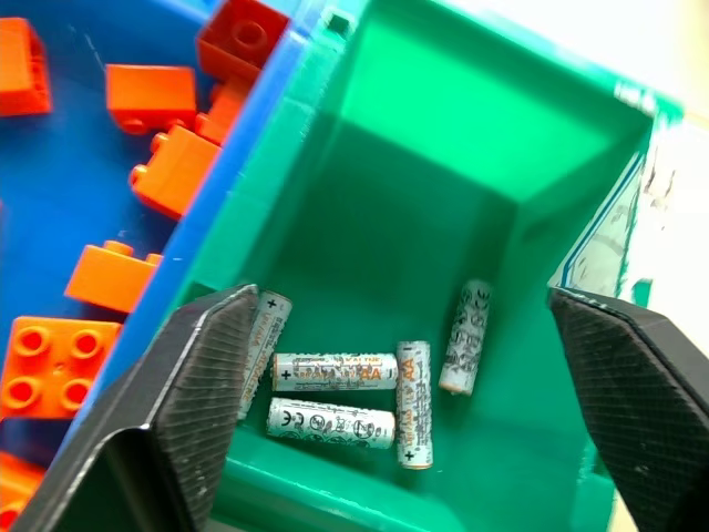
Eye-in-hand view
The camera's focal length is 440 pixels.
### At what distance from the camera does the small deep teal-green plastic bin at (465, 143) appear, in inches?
around 7.5 in

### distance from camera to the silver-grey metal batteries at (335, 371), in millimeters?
around 168 mm

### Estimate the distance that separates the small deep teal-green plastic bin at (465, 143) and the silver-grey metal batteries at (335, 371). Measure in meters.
around 0.112 m

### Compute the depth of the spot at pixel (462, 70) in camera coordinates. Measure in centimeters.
around 15.6 cm

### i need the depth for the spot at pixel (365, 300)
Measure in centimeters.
around 18.8 cm

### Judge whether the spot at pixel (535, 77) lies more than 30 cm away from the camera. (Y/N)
N

